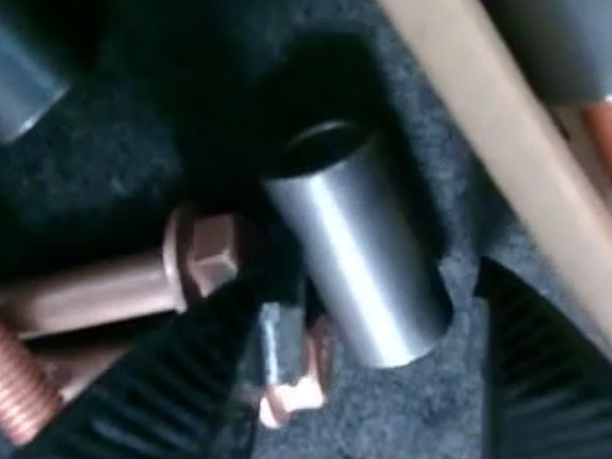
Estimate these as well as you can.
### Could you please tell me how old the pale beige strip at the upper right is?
Sorry, the photo can't show its age.

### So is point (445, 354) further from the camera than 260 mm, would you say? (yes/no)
No.

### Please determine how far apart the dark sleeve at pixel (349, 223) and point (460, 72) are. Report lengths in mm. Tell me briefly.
About 42 mm, straight-line.

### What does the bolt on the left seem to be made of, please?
It seems to be made of metal with a coppery finish.

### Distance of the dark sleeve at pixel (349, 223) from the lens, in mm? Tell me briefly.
Looks like 119 mm.

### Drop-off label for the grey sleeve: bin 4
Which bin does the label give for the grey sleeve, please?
Bin 4.

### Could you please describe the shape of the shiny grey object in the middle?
A hollow cylinder, open at the top.

